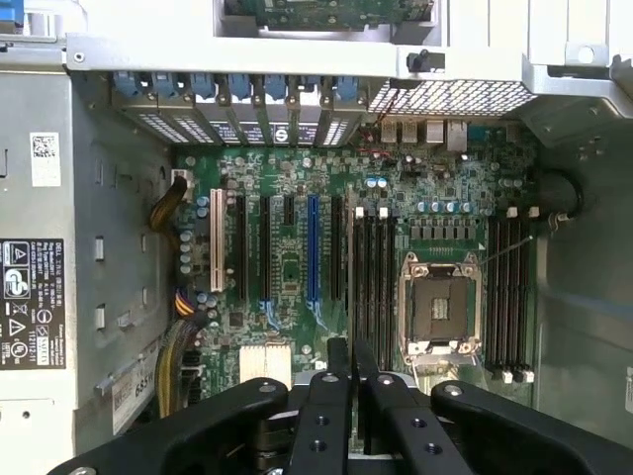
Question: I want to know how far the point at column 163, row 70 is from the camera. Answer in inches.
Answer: Estimated at 7.3 inches.

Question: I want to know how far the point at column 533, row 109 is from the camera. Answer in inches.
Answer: Estimated at 10.4 inches.

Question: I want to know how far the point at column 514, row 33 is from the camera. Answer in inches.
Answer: Estimated at 14.6 inches.

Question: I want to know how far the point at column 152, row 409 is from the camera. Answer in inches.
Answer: Estimated at 11.8 inches.

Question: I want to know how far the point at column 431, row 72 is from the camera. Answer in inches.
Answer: Estimated at 7.7 inches.

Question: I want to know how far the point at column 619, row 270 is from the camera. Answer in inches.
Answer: Estimated at 10.9 inches.

